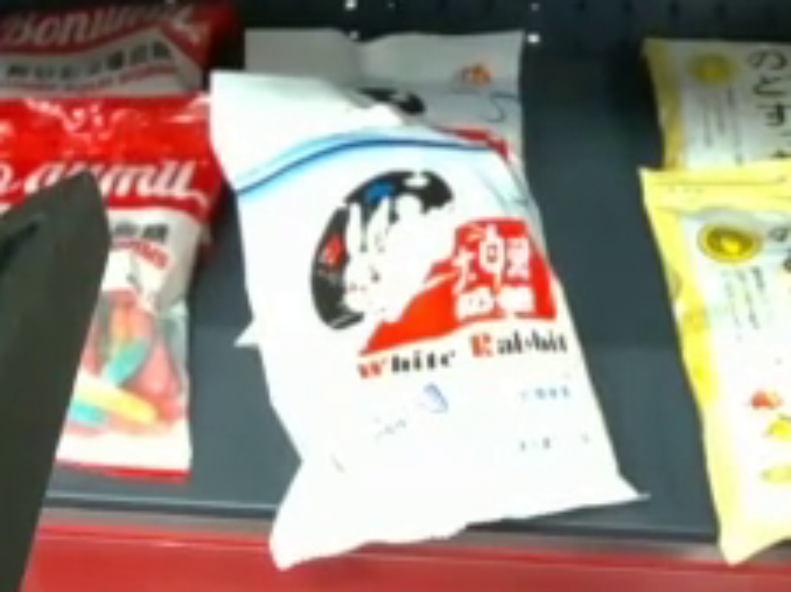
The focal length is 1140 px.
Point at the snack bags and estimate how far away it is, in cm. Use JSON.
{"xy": [404, 306], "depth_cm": 41.7}
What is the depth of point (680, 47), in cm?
55.1
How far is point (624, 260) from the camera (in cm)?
47.8
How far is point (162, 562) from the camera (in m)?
0.41
